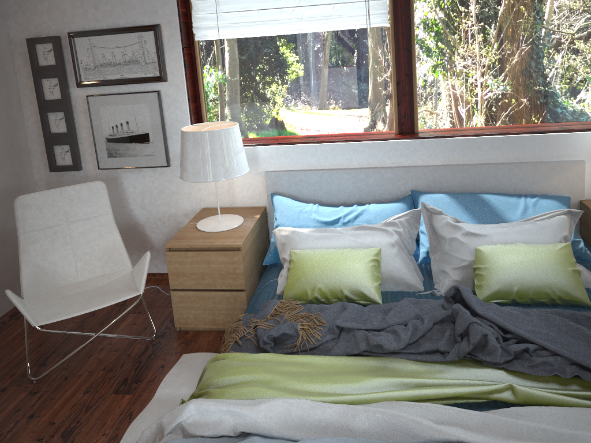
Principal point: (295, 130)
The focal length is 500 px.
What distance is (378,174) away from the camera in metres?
3.06

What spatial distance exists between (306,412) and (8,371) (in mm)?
1811

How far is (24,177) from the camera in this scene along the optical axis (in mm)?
3399

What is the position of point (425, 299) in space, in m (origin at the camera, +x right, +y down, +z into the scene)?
(0.57, 0.73, 2.19)

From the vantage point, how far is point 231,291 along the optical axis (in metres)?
2.71

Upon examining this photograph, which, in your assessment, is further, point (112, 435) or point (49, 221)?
point (49, 221)

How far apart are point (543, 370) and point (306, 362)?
31.9 inches

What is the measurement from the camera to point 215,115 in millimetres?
3350

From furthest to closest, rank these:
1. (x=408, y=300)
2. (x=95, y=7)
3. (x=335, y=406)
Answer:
(x=95, y=7) > (x=408, y=300) > (x=335, y=406)

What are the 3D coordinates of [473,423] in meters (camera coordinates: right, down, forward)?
(0.55, 0.90, 1.54)

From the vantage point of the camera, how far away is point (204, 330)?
2.80m

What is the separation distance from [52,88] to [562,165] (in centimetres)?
319

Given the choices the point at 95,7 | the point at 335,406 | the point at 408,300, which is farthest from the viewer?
the point at 95,7

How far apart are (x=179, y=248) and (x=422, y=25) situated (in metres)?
1.92

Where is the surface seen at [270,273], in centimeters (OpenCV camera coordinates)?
(-14, 80, 281)

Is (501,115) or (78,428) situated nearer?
(78,428)

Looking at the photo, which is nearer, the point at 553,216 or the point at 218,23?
the point at 553,216

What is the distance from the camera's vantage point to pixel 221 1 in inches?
125

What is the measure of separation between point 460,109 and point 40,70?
269cm

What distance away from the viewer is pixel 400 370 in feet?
5.85

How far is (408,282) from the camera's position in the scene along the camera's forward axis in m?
2.45

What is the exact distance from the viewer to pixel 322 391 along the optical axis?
1698mm

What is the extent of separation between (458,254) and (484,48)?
1.27 m
